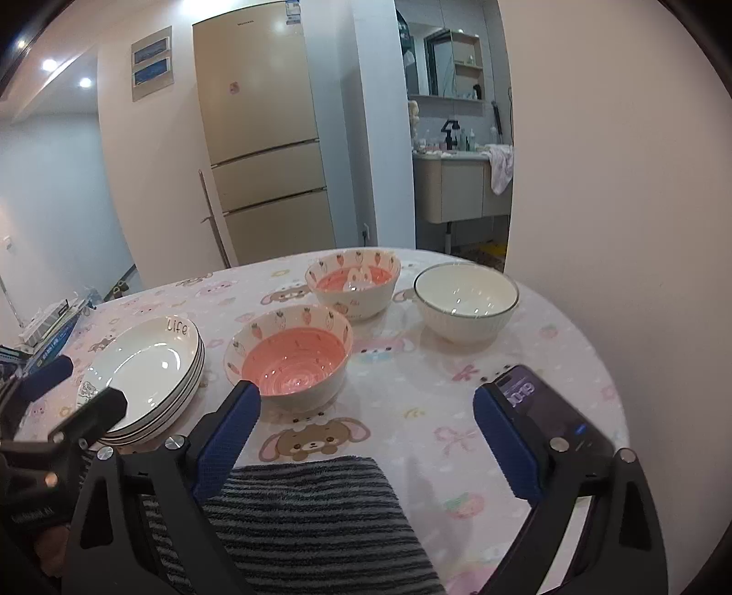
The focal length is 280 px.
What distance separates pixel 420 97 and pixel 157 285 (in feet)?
7.573

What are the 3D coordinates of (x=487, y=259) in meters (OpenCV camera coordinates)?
(0.957, -0.363, 2.036)

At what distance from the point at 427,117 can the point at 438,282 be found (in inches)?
72.14

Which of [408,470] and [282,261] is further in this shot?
[282,261]

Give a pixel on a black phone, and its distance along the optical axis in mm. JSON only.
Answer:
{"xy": [551, 407], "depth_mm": 198}

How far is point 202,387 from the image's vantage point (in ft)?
0.914

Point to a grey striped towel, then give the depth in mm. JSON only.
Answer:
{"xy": [315, 517], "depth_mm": 131}

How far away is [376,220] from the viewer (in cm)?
150.4

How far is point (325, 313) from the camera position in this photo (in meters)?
0.282

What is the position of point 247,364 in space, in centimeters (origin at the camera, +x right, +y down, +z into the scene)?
(-11.7, 5.8, 25.9)

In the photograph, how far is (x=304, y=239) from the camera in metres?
1.359

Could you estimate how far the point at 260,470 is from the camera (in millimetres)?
174

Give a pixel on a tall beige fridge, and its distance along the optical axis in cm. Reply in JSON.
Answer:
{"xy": [265, 132], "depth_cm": 103.3}

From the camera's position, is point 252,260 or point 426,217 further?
point 426,217

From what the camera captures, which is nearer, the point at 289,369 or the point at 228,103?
the point at 289,369

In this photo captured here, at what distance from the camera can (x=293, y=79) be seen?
3.049ft

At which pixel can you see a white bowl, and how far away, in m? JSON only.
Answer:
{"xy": [466, 300], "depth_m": 0.320}

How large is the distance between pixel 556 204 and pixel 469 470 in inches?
17.94

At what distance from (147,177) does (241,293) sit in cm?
165.5

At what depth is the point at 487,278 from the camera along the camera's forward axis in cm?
31.6

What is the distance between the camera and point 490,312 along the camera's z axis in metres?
0.291
